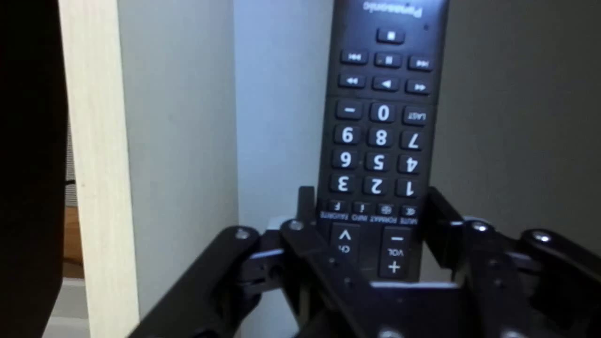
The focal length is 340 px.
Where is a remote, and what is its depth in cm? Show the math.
Pixel: (387, 43)
Opposite edges: (323, 131), (432, 142)
Size in the image = √((432 − 323)² + (142 − 131)²) = 110 px
Physical size ≈ 4.9 cm
Distance = focal length × physical size ÷ size in the image = 340 × 4.9 ÷ 110 = 15.1 cm
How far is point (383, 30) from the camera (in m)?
0.148
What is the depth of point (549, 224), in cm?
32.8
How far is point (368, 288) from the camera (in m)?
0.084
